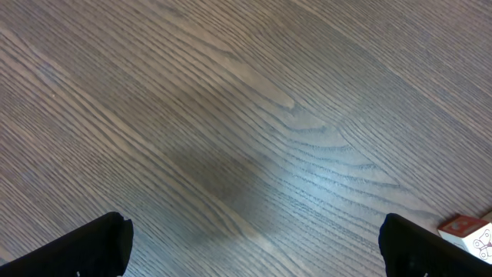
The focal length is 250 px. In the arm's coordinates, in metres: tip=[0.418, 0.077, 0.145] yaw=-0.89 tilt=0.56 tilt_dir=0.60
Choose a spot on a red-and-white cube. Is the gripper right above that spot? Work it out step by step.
Red-and-white cube: pixel (467, 231)
Spot straight below the gripper: (238, 188)
Gap right in the image ≈ 0.206 m
Gap up in the image ≈ -0.035 m
Image right, in the arm's axes = (cos(yaw), sin(yaw)) = (cos(-0.89), sin(-0.89)) = (0.629, -0.777)
Image up, in the arm's axes = (-sin(yaw), cos(yaw)) = (0.777, 0.629)
Move = gap right × image right + gap up × image up = 0.206 × (0.629, -0.777) + (-0.035) × (0.777, 0.629) = (0.102, -0.182) m
Target = tip + move = (0.418, 0.077) + (0.102, -0.182) = (0.520, -0.105) m
Length of the move = √(0.102² + (-0.182)²) = 0.209 m
Lined up (within 0.02 m)? 0.209 ≥ 0.02, so no
